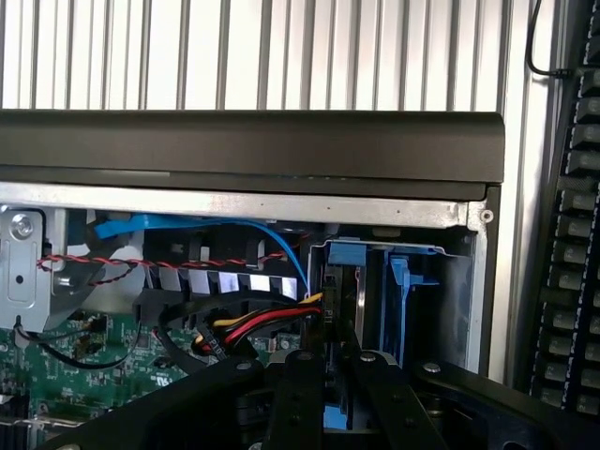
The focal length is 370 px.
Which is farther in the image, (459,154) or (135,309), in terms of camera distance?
(135,309)

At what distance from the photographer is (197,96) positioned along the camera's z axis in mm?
347

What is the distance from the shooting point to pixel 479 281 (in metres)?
0.146

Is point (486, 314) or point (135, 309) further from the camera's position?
point (135, 309)

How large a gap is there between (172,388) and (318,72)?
30.4 cm

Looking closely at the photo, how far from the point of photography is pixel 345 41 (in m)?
0.325

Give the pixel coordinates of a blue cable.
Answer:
(187, 223)

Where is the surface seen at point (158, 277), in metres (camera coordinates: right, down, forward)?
(-0.094, 0.032, 0.247)

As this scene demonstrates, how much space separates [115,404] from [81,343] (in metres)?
0.066

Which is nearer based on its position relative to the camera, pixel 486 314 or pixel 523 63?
pixel 486 314

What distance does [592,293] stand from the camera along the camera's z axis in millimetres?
265

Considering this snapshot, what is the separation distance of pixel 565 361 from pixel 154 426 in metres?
0.301

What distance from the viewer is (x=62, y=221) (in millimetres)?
183

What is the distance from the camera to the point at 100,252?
0.695 ft

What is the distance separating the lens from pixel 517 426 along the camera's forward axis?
7.7 centimetres

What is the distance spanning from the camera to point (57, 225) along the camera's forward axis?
0.183 m

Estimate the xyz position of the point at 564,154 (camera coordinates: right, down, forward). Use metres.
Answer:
(0.201, -0.057, 0.277)

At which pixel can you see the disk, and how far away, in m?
[342,304], 0.172 m

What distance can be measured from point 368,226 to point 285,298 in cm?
8.5
